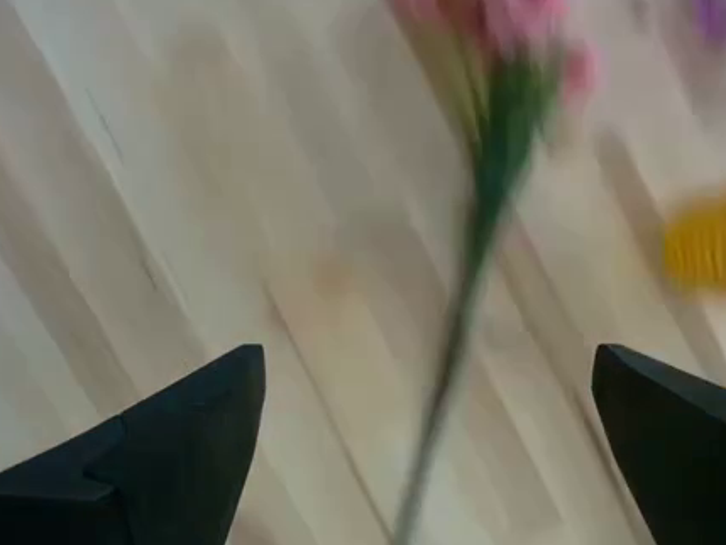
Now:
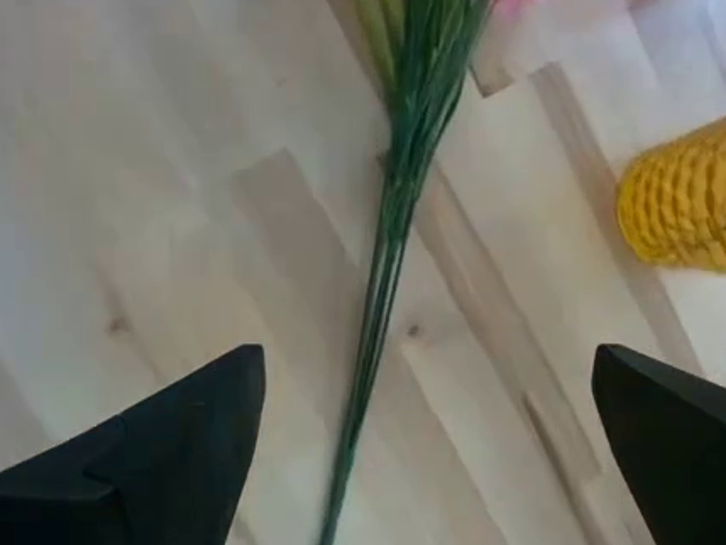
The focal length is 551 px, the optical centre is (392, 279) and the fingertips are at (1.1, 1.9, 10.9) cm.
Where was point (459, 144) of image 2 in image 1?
[533, 199]
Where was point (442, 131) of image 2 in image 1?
[518, 189]
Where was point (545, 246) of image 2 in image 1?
[600, 279]
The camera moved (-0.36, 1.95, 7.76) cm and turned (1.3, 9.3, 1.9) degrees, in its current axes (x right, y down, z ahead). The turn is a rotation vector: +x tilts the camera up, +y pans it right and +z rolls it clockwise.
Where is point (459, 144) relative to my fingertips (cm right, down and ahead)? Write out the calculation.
Match in image 1: (533, 199)
Lens distortion: small
Without the rotation = (533, 199) rotated by (-1.3, -9.3, -1.9) degrees = (438, 211)
Parallax in y = 211 - 144 = 67 px
Pixels from centre = 211 - 279 = -68 px
Depth = (focal length * move down - pixels from centre * move ahead) / parallax = (551 * 1.95 - (-68) * 7.76) / 67 = (1074.45 - (-527.68)) / 67 = 1602.13 / 67 = 23.9 cm
Right of the camera = (x - centre x) * depth / focal length = (459 - 392) * 23.9 / 551 = 2.9 cm
Down from the camera = (y - centre y) * depth / focal length = (144 - 279) * 23.9 / 551 = -5.9 cm
Offset = (right, down, depth) - fingertips = (2.9, -5.9, 23.9) - (1.1, 1.9, 10.9) = (1.8, -7.8, 13.0) cm
If I closed now, would that point be between the fingertips? no
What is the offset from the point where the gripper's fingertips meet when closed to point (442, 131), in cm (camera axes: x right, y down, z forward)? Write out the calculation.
Match in image 1: (518, 189)
Lens distortion: small
Without the rotation = (518, 189) rotated by (-1.3, -9.3, -1.9) degrees = (423, 201)
Parallax in y = 201 - 131 = 70 px
Pixels from centre = 201 - 279 = -78 px
Depth = (focal length * move down - pixels from centre * move ahead) / parallax = (551 * 1.95 - (-78) * 7.76) / 70 = (1074.45 - (-605.28)) / 70 = 1679.73 / 70 = 24.0 cm
Right of the camera = (x - centre x) * depth / focal length = (442 - 392) * 24.0 / 551 = 2.2 cm
Down from the camera = (y - centre y) * depth / focal length = (131 - 279) * 24.0 / 551 = -6.4 cm
Offset = (right, down, depth) - fingertips = (2.2, -6.4, 24.0) - (1.1, 1.9, 10.9) = (1.1, -8.3, 13.1) cm
If I closed now, would that point be between the fingertips? no
